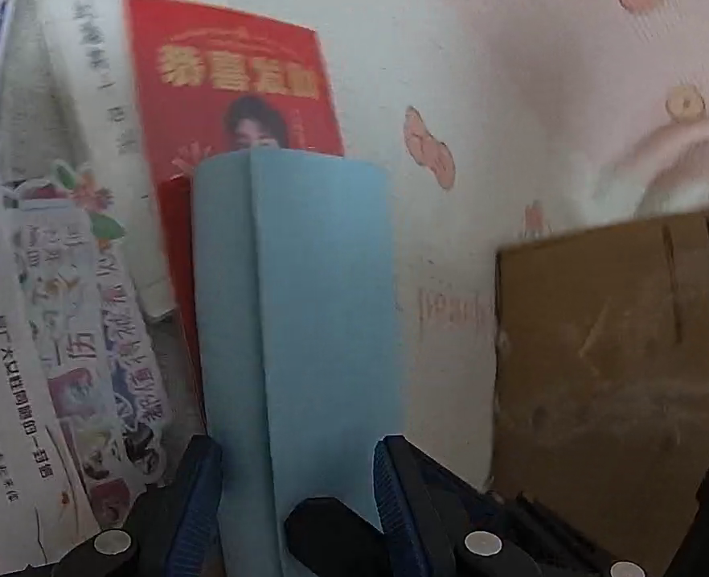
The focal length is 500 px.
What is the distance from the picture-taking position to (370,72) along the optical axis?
0.787 feet

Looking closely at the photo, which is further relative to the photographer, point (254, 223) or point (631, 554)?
point (631, 554)

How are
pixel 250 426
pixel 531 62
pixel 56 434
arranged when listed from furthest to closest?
pixel 531 62
pixel 250 426
pixel 56 434

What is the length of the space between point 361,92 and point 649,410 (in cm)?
22.4

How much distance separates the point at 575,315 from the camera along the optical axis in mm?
280

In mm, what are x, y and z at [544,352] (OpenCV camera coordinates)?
(118, 38, 287)

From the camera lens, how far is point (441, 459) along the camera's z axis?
244 mm

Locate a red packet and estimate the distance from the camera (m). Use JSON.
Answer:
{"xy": [234, 84], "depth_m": 0.150}

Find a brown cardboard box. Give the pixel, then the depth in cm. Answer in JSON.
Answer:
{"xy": [637, 351], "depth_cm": 24.5}

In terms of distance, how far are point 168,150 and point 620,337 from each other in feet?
0.821

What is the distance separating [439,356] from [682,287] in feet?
0.489

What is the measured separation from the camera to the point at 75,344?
0.100 meters

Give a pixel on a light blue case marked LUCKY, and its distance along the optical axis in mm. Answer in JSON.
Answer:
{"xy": [306, 368], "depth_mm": 125}

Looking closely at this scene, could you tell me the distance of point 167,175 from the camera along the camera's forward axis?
0.415 ft

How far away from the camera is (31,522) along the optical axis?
82 mm

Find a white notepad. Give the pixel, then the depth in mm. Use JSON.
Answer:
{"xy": [97, 28], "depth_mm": 112}

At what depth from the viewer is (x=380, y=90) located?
24.5cm

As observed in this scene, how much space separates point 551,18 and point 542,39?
0.023 metres

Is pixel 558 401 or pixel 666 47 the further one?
pixel 666 47

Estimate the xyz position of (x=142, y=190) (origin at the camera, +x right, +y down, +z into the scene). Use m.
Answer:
(-0.055, -0.027, 0.120)

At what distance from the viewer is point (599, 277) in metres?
0.275
